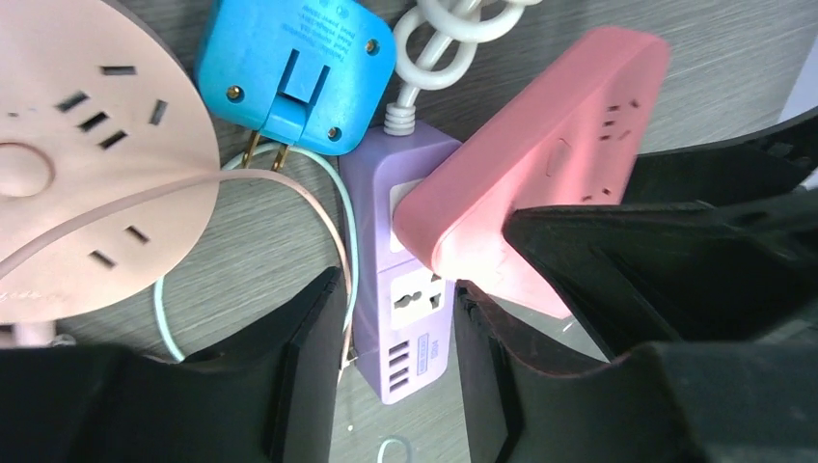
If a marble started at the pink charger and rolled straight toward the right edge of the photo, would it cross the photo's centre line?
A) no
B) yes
A
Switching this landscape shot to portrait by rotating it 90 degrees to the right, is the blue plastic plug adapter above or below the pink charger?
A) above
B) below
A
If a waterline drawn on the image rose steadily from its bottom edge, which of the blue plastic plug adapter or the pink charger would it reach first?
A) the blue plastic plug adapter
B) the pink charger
B
